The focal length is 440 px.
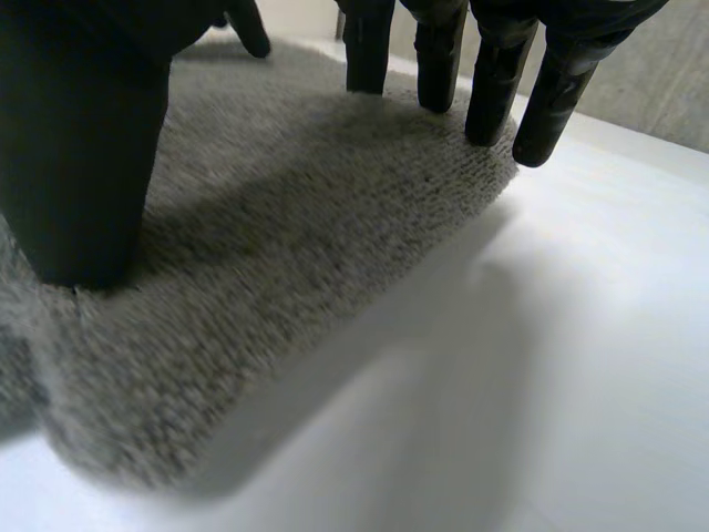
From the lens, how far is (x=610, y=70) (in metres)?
0.532

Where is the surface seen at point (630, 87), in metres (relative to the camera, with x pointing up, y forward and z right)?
(0.212, 0.521, 0.338)

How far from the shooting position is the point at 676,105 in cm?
49.5

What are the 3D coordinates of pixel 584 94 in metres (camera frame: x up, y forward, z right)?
(0.217, 0.561, 0.303)

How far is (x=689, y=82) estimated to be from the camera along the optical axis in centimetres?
48.1

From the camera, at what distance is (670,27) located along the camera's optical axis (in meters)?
0.479

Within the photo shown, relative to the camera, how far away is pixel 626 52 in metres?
0.515

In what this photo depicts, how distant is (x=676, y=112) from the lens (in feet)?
1.630

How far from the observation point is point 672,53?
1.587 feet

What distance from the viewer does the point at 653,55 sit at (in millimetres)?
498

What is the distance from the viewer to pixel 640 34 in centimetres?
50.0
